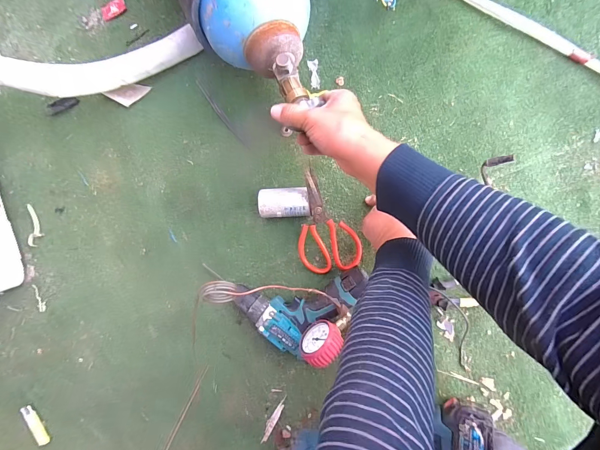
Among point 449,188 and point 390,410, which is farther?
point 449,188

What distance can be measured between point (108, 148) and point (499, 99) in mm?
728

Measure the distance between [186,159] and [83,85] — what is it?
214 mm

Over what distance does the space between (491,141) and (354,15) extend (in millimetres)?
324

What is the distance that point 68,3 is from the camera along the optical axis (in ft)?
2.139

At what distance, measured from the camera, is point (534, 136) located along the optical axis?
0.498 m

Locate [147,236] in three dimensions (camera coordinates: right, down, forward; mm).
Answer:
(-288, 20, 596)

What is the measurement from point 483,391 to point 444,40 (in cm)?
58.7

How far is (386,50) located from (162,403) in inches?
29.98

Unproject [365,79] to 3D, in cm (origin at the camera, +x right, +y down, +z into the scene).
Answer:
(11.5, -25.5, 51.8)

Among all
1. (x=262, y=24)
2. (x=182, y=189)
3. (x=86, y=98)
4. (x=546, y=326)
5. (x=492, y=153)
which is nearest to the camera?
(x=546, y=326)

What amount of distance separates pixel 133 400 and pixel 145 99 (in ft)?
1.894

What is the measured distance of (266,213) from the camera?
1.708 ft

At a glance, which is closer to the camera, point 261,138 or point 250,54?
point 250,54

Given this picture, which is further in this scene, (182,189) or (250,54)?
(182,189)

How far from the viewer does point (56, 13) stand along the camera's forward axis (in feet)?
2.155

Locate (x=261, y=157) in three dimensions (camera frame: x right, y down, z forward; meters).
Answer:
(-0.070, -0.125, 0.559)

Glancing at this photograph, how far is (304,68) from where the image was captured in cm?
55.1

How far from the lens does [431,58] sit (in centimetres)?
49.3

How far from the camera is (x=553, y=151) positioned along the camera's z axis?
0.500m

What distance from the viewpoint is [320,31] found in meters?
0.543

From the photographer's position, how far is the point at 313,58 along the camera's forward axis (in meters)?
0.547

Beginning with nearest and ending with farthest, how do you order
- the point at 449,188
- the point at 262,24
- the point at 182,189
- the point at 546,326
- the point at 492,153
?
the point at 546,326, the point at 449,188, the point at 262,24, the point at 492,153, the point at 182,189
